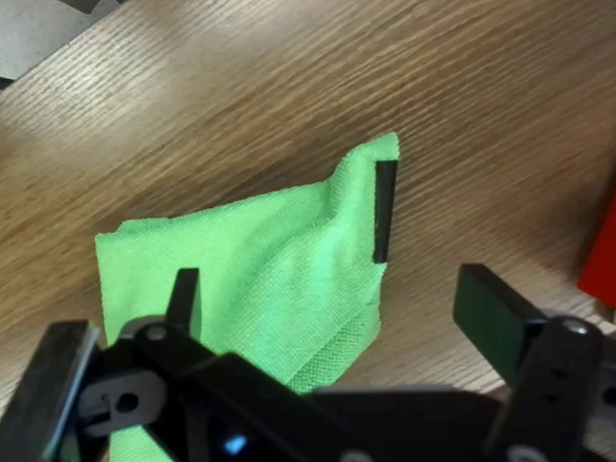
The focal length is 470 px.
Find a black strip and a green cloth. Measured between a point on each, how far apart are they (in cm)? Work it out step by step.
Black strip: pixel (385, 212), depth ≈ 23.8 cm
Green cloth: pixel (258, 262), depth ≈ 25.1 cm
Difference across the image ≈ 7.0 cm
Depth difference = 25.1 − 23.8 = 1.3 cm
Straight-line distance = √(difference across the image² + depth difference²) = √(7.0² + 1.3²) = 7.1 cm
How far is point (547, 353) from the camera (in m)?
0.10
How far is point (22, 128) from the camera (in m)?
0.25
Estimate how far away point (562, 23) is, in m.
0.23
